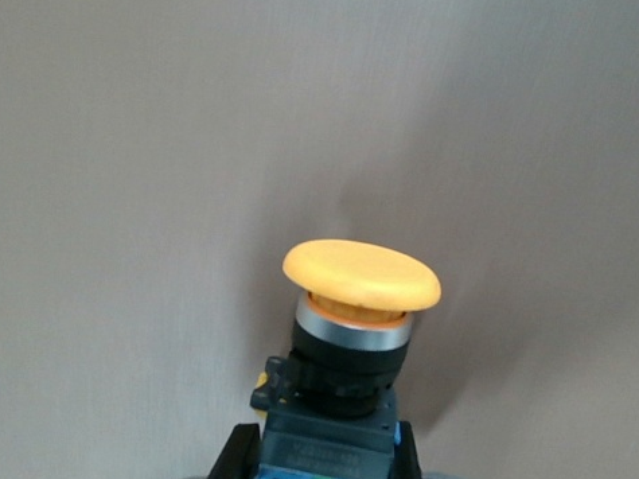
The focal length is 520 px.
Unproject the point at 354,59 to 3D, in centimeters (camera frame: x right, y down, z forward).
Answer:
(1.0, -5.2, 15.1)

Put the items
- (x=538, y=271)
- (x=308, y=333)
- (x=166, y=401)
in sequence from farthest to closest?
1. (x=166, y=401)
2. (x=538, y=271)
3. (x=308, y=333)

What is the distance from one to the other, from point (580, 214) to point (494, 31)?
58mm

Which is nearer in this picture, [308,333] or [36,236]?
[308,333]

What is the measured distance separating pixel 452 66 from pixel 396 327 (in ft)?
0.25

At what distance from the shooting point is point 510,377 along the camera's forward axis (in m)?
0.16

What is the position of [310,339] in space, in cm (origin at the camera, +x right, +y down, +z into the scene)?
(-0.2, 2.4, 12.4)

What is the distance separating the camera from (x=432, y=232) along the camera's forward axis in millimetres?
154

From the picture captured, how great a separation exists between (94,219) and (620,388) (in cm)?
17.2

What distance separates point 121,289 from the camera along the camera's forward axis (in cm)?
16.9

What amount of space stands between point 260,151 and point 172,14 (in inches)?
1.83

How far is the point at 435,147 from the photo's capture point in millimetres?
151

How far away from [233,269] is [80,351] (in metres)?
0.06

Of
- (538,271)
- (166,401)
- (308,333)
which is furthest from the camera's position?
(166,401)

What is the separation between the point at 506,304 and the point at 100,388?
0.439ft

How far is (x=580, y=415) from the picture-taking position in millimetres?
156

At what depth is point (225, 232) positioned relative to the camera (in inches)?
6.40

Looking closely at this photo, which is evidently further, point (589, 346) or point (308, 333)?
point (589, 346)

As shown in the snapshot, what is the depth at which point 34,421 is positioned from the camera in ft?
0.59

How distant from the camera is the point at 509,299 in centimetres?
15.4

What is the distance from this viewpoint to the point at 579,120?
14.5cm

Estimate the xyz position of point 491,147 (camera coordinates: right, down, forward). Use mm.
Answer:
(50, -27, 149)
